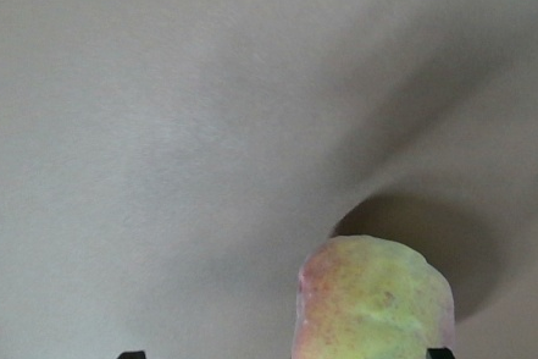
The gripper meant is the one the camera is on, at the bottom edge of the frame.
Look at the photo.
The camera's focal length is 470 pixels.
Question: For the yellow-pink peach seen at <371, 347>, what's the left/right correction for the gripper, in cm? Roughly is fine.
Answer: Right by 3cm

